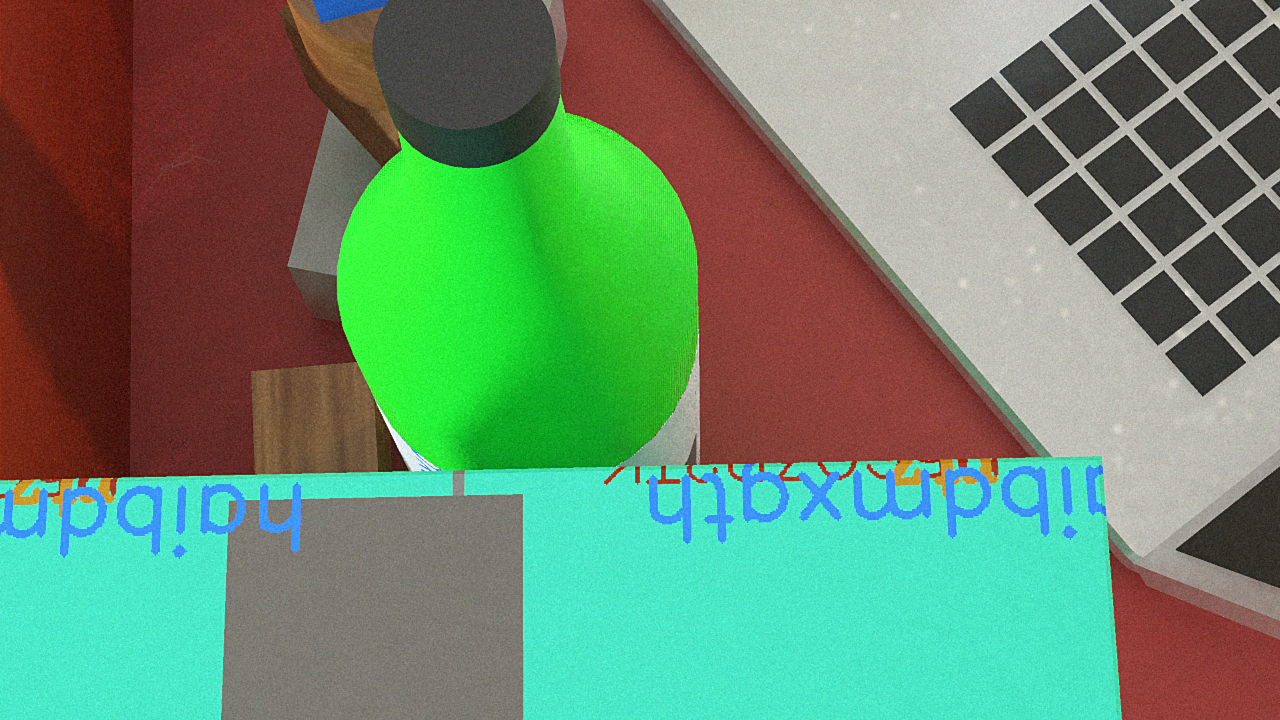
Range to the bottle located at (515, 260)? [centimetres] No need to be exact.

about 44 cm

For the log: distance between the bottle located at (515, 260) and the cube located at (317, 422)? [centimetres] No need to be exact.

about 22 cm

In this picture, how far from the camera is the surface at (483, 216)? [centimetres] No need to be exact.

about 42 cm

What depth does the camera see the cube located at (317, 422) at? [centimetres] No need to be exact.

about 65 cm

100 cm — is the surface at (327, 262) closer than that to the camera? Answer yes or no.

yes

